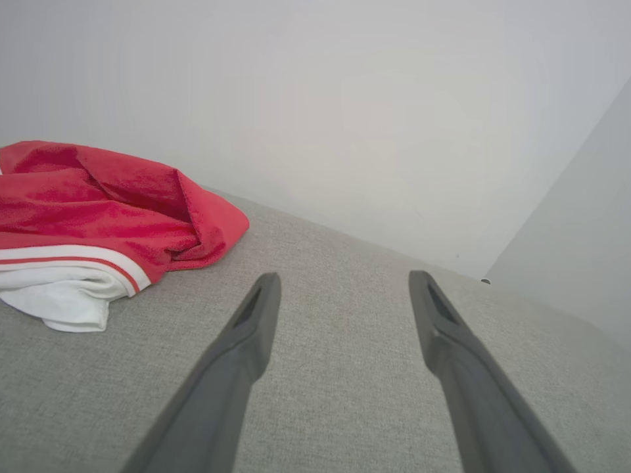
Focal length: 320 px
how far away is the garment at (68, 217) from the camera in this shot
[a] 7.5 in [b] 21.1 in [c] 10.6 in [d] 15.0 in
c
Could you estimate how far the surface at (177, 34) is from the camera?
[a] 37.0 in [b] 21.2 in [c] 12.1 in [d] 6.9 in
b
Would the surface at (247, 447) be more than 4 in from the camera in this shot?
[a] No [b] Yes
b
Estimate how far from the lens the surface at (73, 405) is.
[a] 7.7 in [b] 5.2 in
a
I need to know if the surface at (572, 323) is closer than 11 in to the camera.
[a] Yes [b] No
b
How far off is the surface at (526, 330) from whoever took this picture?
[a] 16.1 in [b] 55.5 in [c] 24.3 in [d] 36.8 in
a
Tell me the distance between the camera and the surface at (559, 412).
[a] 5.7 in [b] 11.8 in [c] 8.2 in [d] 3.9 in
b
